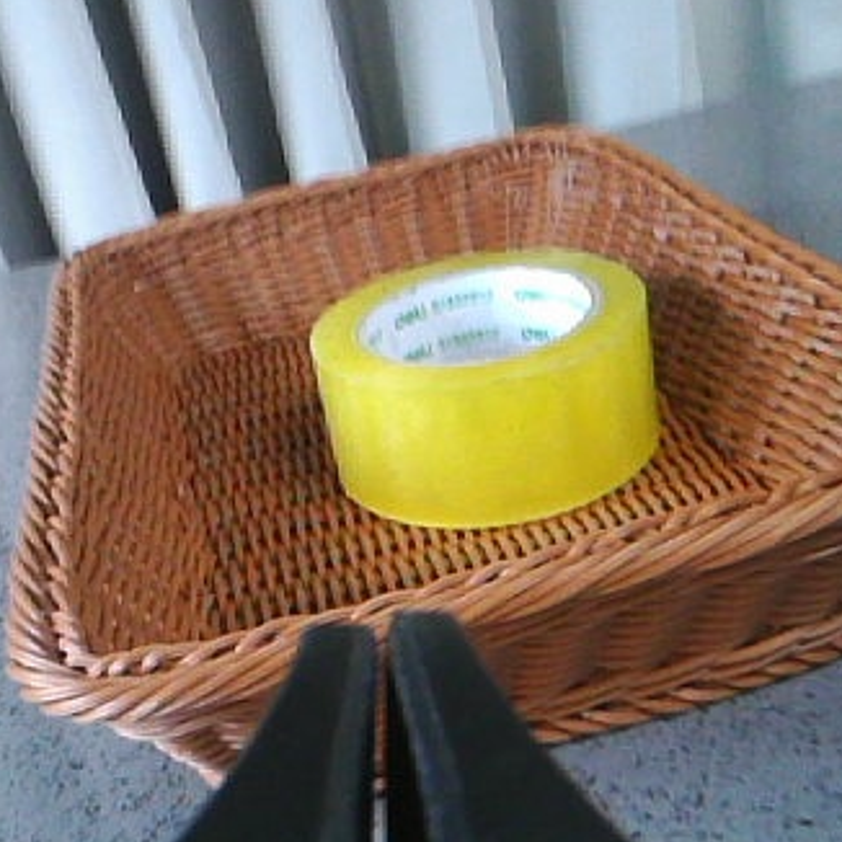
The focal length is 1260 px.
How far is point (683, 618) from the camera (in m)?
0.285
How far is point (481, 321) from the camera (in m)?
0.450
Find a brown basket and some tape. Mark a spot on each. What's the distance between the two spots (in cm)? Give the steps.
Brown basket: at (192, 530), depth ≈ 40.3 cm
Tape: at (486, 380), depth ≈ 36.2 cm
Gap across the image ≈ 10.3 cm
Depth gap = 40.3 − 36.2 = 4.1 cm
Straight-line distance = √(gap across the image² + depth gap²) = √(10.3² + 4.1²) = 11.1 cm
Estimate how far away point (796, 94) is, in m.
0.775
